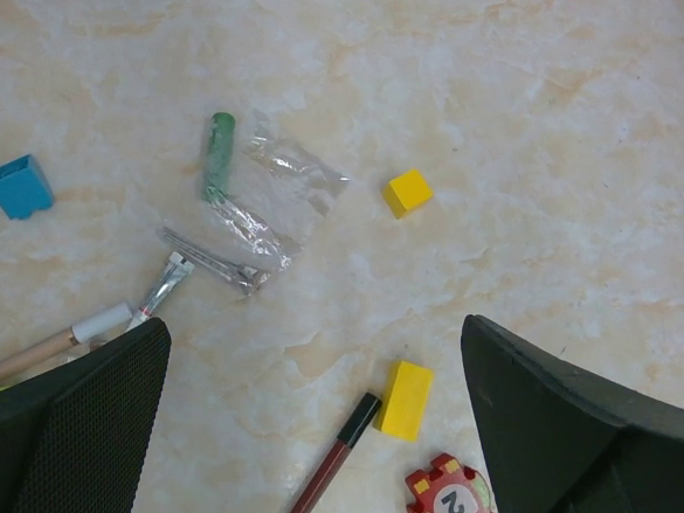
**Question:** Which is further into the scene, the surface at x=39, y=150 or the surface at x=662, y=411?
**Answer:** The surface at x=39, y=150

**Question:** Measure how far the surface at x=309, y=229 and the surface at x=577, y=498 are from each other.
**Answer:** ~0.307 metres

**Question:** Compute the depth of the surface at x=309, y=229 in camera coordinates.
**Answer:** ~0.380 metres

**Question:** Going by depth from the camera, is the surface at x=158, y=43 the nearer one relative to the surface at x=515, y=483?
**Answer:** No

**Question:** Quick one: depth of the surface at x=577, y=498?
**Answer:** ~0.086 metres

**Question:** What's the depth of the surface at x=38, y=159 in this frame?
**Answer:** ~0.367 metres

